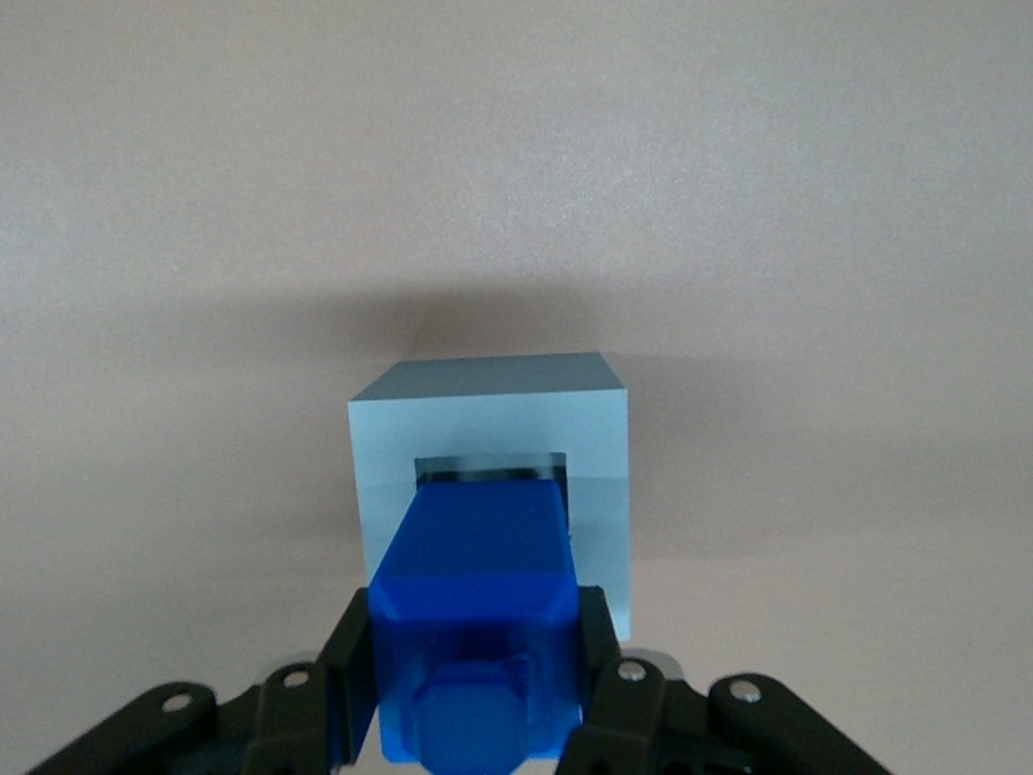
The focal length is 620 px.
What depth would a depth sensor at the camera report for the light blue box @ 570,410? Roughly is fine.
about 20 centimetres

